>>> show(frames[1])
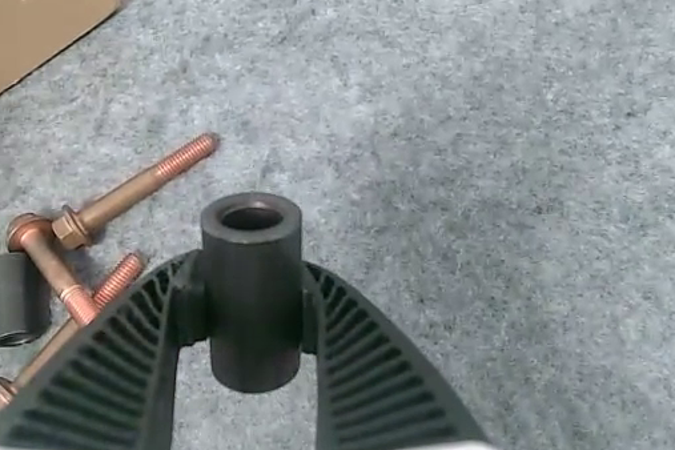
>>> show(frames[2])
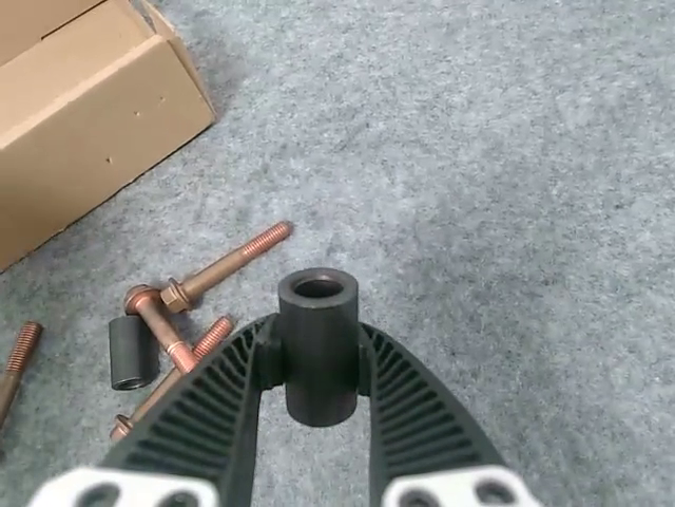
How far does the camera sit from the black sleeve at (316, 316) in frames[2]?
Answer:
112 millimeters
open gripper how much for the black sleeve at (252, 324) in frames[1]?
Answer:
19 millimeters
